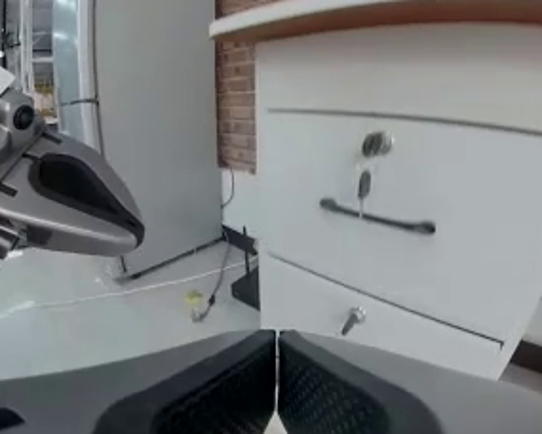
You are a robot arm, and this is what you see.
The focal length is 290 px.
> Can you measure the drawer fronts @ <409, 206> to the spot at <160, 198>? [cm] Round it.
103
> camera to the drawer fronts @ <409, 206> distance pls
[cm] Round it.
25
> Along the viewing direction, how far away is the spot at <238, 117>? [cm] Round it.
120
> What distance is the spot at <75, 246> from the camera at? [cm] Round it.
18
> How far off is the spot at <466, 78> from whoever took this picture? [cm] Round it.
19
> Would you say the spot at <343, 151> lies more than 20 cm from where the camera is?
Yep
> Which would the camera see as farther away: the spot at <495, 63> or the spot at <160, 198>?
spot at <160, 198>
> Looking at this photo, what's the depth of the spot at <491, 204>? [cm] Round it.
20
